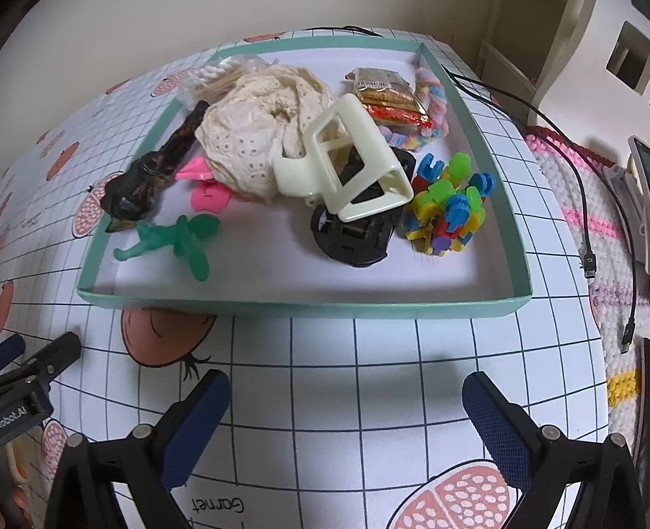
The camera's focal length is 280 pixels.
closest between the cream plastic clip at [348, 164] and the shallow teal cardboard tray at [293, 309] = The shallow teal cardboard tray.
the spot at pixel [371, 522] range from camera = 83 mm.
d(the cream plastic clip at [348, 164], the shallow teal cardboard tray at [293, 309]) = 73 mm.
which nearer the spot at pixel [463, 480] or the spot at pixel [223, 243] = The spot at pixel [463, 480].
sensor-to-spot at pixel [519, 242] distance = 106 mm.
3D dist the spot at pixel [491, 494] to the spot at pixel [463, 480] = 20 mm.
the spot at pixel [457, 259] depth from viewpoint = 134 mm.
